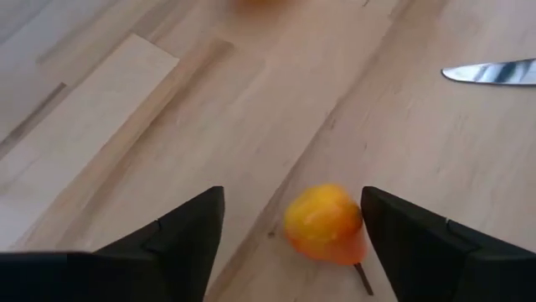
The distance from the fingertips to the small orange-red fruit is 0.6 inches.
